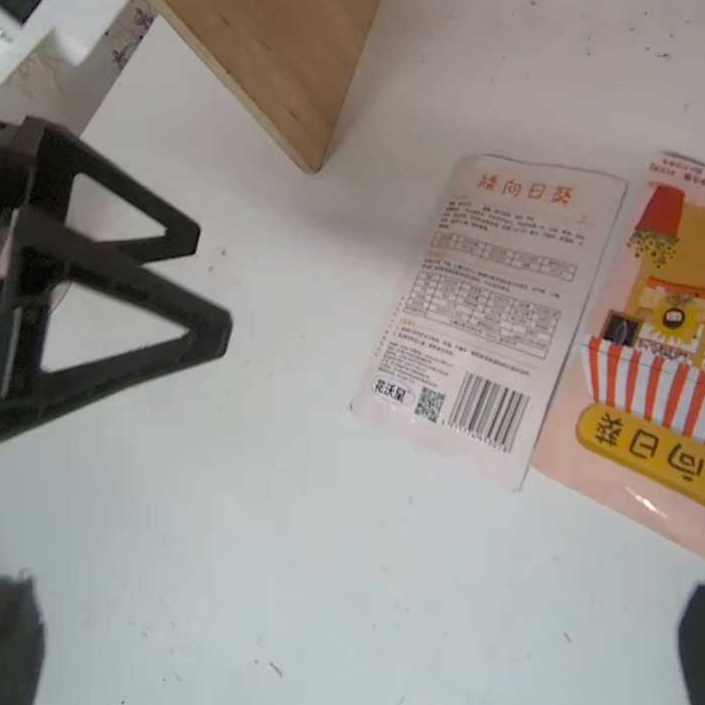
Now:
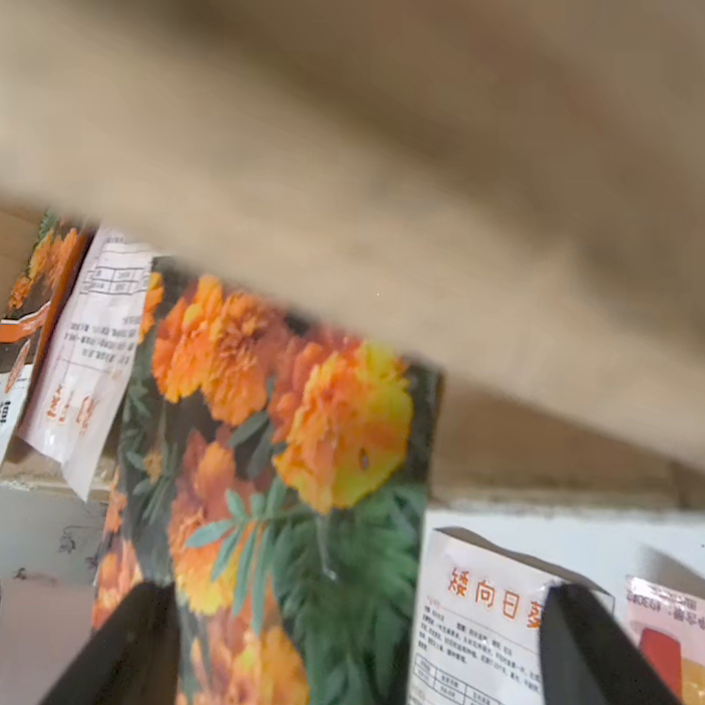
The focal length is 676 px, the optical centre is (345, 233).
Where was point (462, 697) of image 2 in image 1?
[481, 251]
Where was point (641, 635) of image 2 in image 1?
[655, 190]
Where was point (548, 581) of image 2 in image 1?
[577, 175]
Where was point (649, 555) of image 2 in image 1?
[663, 152]
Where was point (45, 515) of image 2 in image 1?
out of view
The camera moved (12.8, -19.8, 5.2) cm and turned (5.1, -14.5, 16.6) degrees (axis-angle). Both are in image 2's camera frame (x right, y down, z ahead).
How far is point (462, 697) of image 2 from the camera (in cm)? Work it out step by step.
In image 1: (481, 251)
Lens distortion: small, but non-square pixels can throw off triangulation
Depth ~ 32.2 cm
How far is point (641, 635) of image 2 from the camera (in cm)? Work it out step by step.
In image 1: (655, 190)
Lens distortion: small, but non-square pixels can throw off triangulation
Depth ~ 26.9 cm
